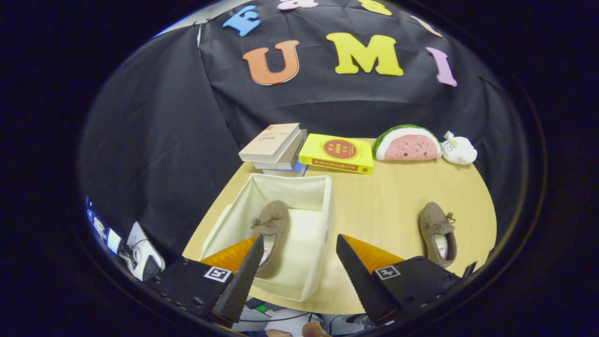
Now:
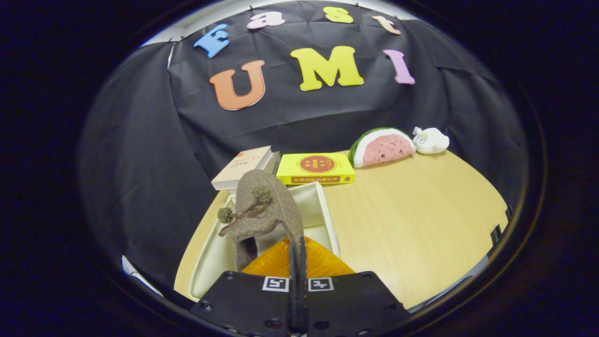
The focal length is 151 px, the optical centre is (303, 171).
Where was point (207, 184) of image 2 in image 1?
[235, 152]
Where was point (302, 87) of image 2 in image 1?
[337, 69]
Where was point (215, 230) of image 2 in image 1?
[235, 204]
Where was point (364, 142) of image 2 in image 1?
[390, 137]
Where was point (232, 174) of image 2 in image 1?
[259, 148]
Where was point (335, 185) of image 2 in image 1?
[352, 173]
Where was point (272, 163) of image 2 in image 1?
[297, 140]
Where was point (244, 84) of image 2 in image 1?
[277, 62]
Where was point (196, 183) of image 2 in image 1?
[225, 150]
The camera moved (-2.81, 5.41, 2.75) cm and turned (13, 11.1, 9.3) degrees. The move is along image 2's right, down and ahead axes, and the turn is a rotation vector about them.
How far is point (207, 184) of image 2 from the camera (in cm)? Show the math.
In image 1: (235, 152)
Lens distortion: too large to triangulate
Depth ~ 85.8 cm
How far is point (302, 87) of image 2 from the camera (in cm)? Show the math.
In image 1: (337, 69)
Lens distortion: too large to triangulate
Depth ~ 67.6 cm
